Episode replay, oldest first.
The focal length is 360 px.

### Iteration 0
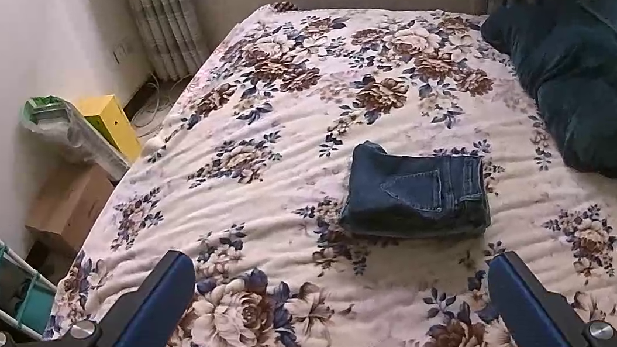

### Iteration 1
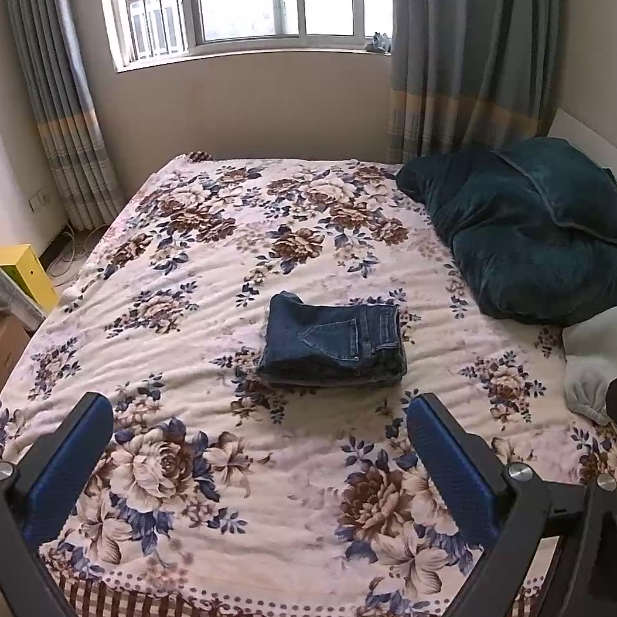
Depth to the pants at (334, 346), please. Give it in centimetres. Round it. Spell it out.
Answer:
seventy centimetres
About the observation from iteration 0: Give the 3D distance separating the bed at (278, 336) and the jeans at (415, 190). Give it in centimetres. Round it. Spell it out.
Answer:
forty centimetres
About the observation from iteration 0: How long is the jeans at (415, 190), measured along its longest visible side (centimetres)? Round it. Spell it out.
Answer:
twenty-eight centimetres
